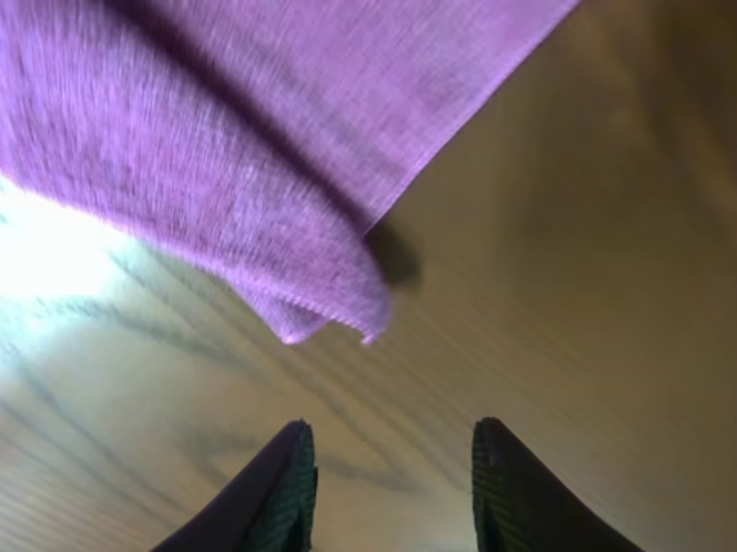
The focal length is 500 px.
- nearer item, the surface at x=493, y=89 vs the surface at x=266, y=379: the surface at x=493, y=89
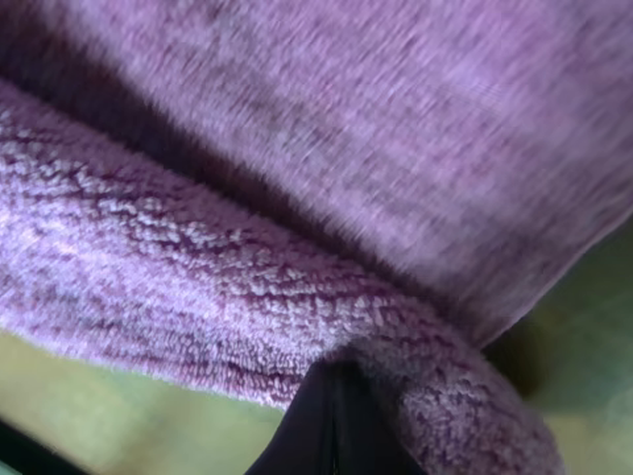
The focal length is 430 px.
- nearer item, the surface at x=447, y=174 vs the surface at x=58, y=368: the surface at x=447, y=174
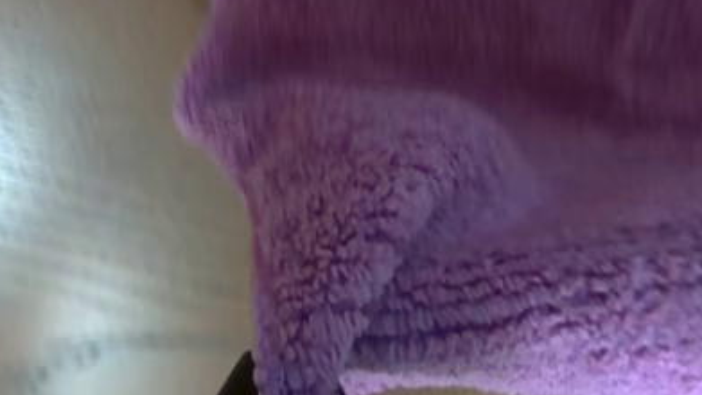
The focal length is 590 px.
- nearer item, the surface at x=45, y=67 vs the surface at x=191, y=236: the surface at x=45, y=67
